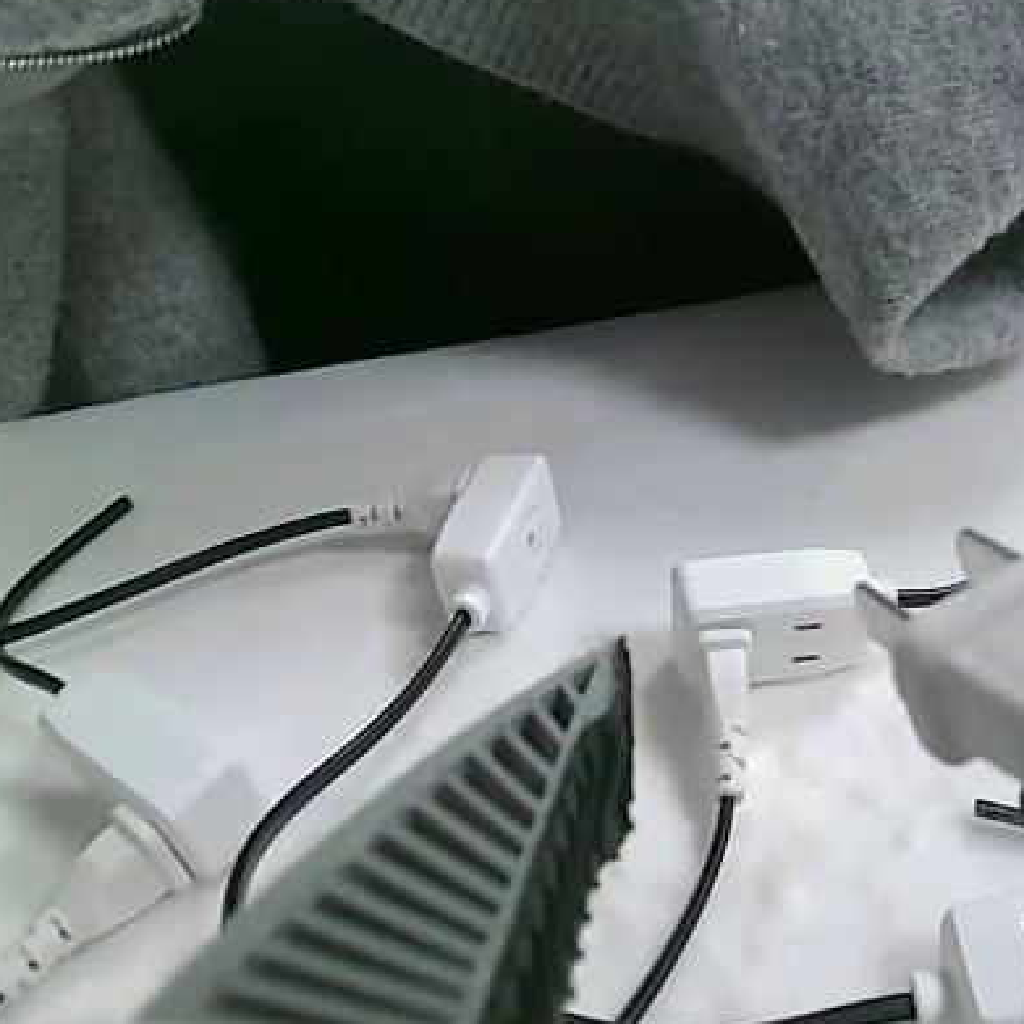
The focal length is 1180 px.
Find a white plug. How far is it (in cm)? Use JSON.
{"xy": [498, 540], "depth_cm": 27.3}
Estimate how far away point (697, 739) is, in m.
0.250
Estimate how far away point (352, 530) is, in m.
0.304
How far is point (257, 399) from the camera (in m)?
0.348
